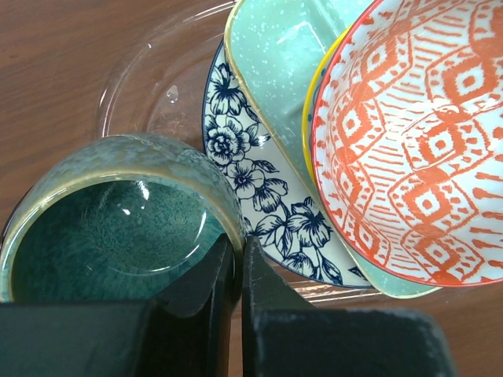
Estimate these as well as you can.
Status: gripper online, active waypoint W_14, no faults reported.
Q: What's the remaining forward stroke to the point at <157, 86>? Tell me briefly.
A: Close to 151 mm.
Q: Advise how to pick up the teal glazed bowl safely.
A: Grip its rim gently and lift it level
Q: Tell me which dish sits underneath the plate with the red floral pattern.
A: The floral pattern is blue, not red; a clear glass dish is under it
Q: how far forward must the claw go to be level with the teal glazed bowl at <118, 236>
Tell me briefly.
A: 6 mm forward.
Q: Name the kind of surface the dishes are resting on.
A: A brown wooden surface
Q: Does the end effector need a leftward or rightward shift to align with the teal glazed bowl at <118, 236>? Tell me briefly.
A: I'm going with left.
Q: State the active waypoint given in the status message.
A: The active waypoint is W_14.
